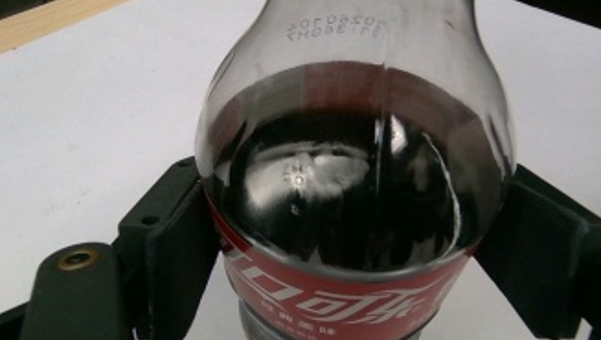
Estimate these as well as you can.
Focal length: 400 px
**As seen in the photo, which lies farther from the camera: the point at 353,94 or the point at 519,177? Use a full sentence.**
From the camera's viewpoint, the farther of the point at 353,94 and the point at 519,177 is the point at 519,177.

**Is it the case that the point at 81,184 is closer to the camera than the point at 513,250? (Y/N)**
N

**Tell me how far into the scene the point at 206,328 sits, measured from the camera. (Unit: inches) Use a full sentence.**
The scene depth at the point at 206,328 is 7.7 inches.

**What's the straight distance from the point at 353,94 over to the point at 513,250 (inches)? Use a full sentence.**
The direct distance between the point at 353,94 and the point at 513,250 works out to 2.2 inches.

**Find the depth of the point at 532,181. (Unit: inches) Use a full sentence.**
The estimated depth of the point at 532,181 from the camera is 3.5 inches.

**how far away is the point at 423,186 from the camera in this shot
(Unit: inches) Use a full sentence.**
The image puts the point at 423,186 at a depth of 2.8 inches.

